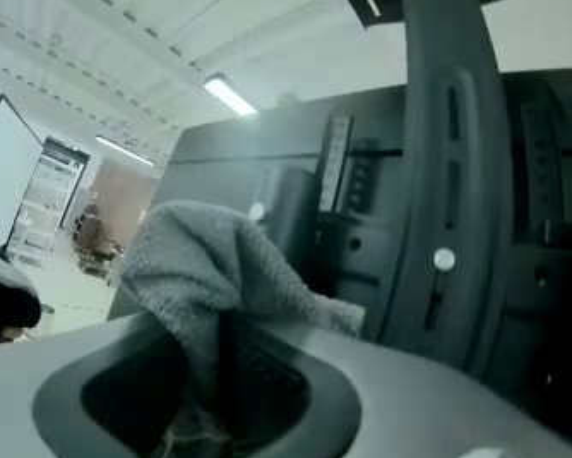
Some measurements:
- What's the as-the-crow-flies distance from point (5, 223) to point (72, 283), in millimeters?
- about 2747 mm
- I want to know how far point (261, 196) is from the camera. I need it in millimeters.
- about 191 mm
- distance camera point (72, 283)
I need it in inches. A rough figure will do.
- about 127 in
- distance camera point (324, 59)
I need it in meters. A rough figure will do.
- about 1.71 m
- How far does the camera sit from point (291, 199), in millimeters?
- about 186 mm
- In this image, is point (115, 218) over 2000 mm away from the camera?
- yes
